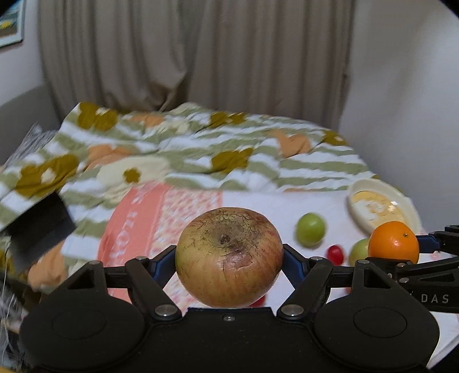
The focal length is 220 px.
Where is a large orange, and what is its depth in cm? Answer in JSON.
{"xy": [392, 240], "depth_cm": 14.4}
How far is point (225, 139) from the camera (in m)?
0.990
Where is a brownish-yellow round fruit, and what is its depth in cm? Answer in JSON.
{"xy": [230, 251], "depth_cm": 11.4}
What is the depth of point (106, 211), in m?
0.622
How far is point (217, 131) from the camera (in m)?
1.045
